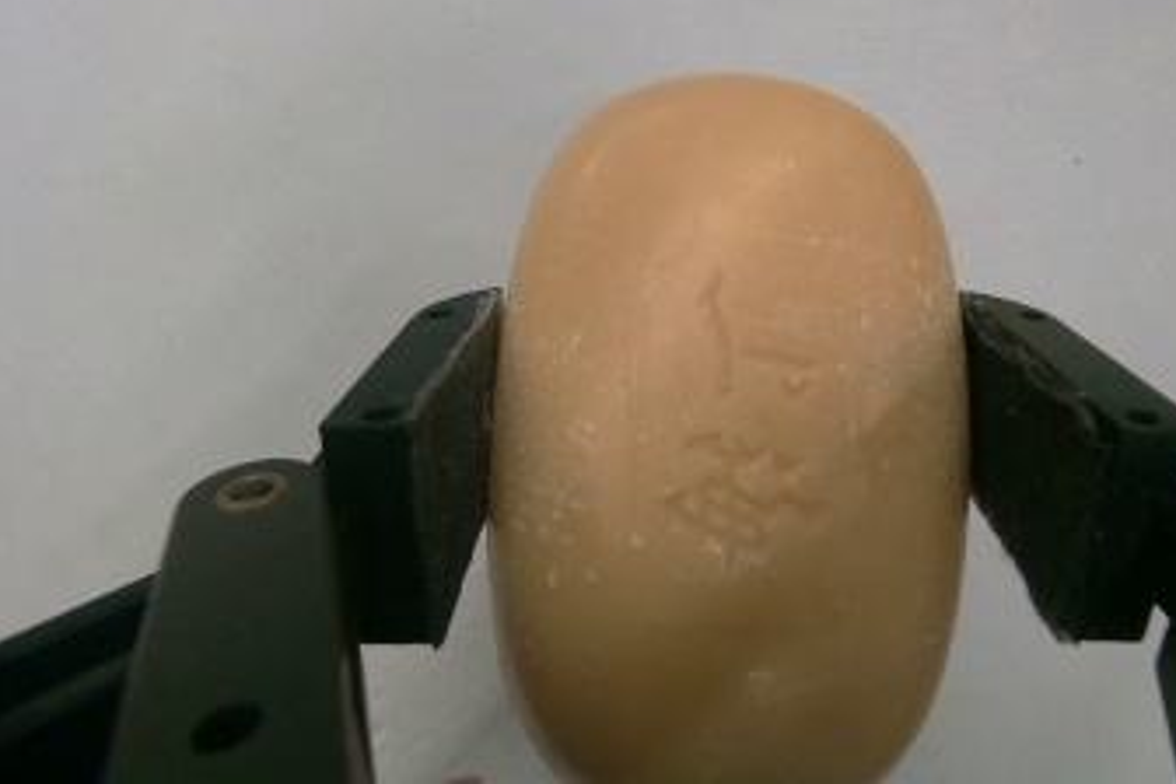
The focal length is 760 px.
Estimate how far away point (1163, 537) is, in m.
0.073
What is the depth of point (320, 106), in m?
0.171
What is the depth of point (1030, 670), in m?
0.148
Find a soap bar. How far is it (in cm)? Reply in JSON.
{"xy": [726, 495], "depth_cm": 7.6}
